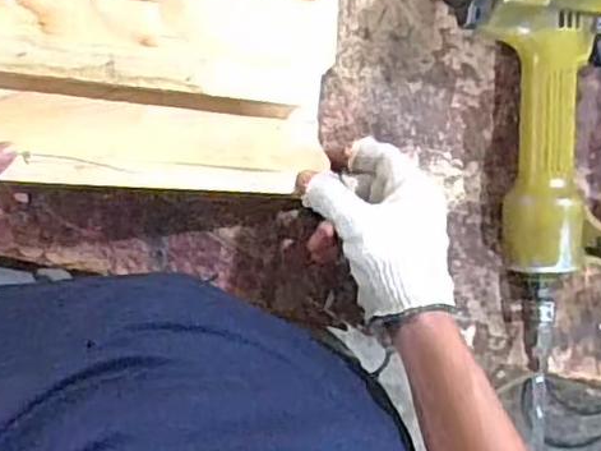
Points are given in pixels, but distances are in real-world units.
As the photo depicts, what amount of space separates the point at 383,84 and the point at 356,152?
6.3cm

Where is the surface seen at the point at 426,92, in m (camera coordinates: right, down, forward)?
(0.096, -0.102, 0.603)

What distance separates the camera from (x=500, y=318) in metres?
0.626

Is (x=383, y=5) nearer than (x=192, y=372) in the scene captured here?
No

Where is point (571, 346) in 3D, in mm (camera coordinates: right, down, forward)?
(210, 94, 639)

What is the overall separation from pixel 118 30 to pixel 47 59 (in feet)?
0.181

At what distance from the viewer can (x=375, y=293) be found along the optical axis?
510 millimetres

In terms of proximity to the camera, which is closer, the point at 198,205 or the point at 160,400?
the point at 160,400

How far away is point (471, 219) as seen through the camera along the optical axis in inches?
24.29

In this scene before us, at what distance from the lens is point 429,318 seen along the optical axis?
496 millimetres

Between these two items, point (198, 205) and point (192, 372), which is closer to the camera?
point (192, 372)

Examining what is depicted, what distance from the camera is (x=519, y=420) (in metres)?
1.452

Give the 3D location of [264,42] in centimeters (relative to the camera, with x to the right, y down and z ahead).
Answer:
(-2.6, -13.2, 55.3)

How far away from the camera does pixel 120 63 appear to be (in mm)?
495

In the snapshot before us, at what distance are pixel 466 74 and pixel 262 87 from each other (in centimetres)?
16.8

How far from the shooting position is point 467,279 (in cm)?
61.6

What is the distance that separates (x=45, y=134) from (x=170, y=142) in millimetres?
91

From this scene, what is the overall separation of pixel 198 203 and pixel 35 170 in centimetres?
13.1

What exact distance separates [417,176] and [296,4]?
0.153m

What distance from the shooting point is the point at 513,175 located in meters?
0.610

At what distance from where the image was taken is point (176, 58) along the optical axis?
51.9 centimetres
